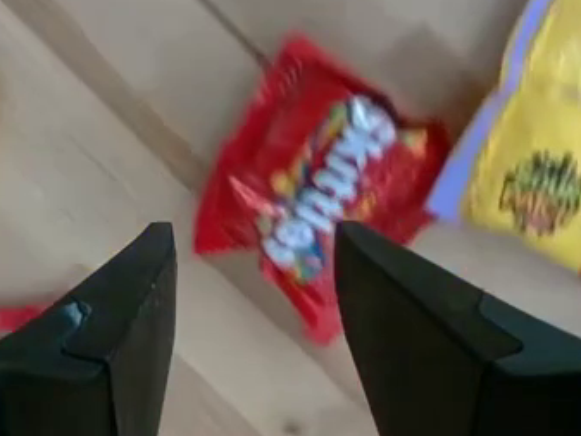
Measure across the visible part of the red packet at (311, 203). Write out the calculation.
True span ≈ 6.4 cm
Edges: (266, 274), (382, 93)
Span in pixels = √((382 − 266)² + (274 − 93)²) = 215 px
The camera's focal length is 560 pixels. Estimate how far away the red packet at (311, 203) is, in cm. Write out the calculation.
Depth = focal length × true span / span in pixels = 560 × 6.4 / 215 = 16.7 cm
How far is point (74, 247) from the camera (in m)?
0.19
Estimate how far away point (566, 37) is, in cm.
15.1
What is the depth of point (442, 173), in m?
0.16
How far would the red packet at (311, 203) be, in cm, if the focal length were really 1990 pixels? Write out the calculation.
Depth = focal length × true span / span in pixels = 1990 × 6.4 / 215 = 59.2 cm
